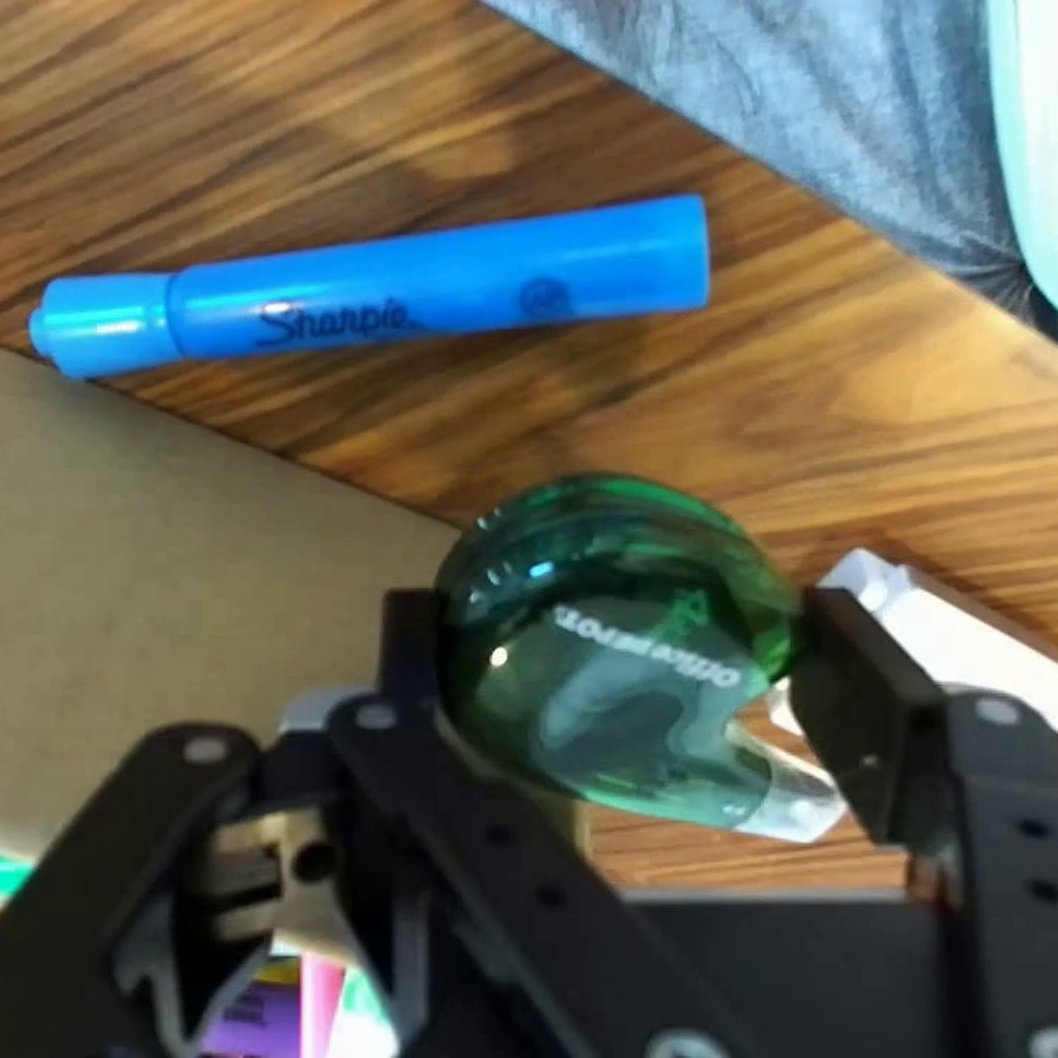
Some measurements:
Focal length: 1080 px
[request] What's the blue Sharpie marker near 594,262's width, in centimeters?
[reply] 1.7 centimeters.
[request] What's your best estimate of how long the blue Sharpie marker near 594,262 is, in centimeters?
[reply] 11.9 centimeters.
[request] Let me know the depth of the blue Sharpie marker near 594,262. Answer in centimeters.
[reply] 17.6 centimeters.
